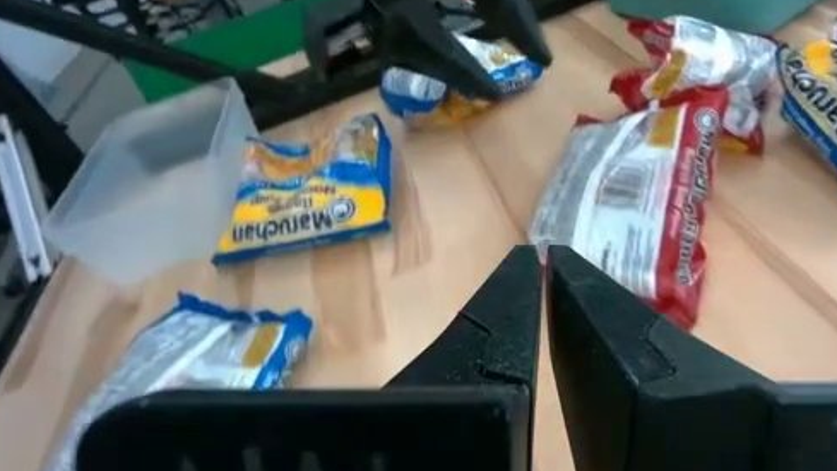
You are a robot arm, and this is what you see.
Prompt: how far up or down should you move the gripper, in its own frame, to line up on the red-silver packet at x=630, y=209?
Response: 67 mm down

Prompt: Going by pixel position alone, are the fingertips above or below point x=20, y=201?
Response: below

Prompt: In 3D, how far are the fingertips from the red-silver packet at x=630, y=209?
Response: 205 mm

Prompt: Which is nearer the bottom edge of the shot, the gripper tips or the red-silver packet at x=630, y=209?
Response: the gripper tips

